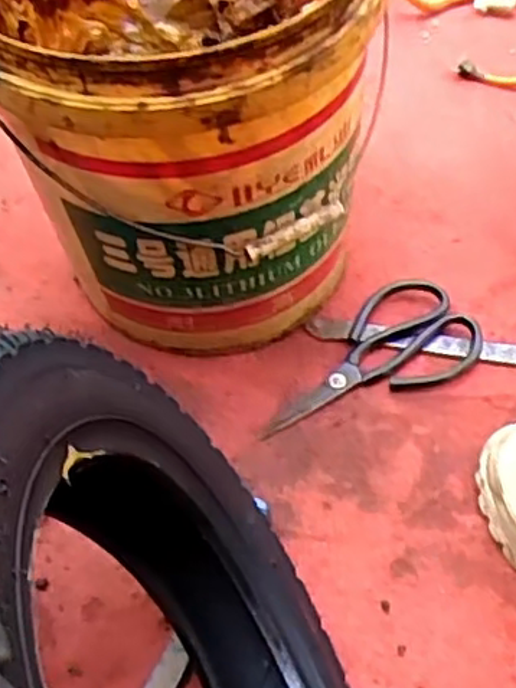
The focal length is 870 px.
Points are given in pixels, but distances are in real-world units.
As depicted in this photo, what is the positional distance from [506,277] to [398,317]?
11.1 cm

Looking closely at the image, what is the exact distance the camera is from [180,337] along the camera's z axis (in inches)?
28.97

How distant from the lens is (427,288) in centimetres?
76.6

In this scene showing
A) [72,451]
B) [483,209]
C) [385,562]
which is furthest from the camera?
[483,209]

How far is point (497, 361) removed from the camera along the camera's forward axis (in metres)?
0.728

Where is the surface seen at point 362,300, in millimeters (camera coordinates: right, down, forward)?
(94, -39, 776)

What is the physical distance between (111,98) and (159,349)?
300 mm

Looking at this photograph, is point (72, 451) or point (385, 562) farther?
point (385, 562)

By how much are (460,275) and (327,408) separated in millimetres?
184

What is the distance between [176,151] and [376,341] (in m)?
0.282

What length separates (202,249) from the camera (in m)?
0.624

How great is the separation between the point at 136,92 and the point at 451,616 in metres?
0.412

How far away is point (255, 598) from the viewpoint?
1.716ft

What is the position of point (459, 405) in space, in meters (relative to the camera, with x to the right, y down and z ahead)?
(0.165, 0.050, 0.710)

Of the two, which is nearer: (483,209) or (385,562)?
(385,562)

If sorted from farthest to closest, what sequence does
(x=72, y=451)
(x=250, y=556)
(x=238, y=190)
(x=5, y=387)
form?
(x=238, y=190) → (x=250, y=556) → (x=72, y=451) → (x=5, y=387)

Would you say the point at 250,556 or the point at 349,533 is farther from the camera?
the point at 349,533

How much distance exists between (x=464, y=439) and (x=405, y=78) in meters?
0.431

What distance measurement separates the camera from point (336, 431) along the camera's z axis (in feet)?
2.307

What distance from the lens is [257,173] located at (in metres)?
0.574

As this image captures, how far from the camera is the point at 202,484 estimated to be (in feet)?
1.651

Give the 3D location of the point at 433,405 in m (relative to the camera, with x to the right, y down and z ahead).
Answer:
(0.144, 0.050, 0.710)

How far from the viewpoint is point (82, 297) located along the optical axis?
0.807 meters
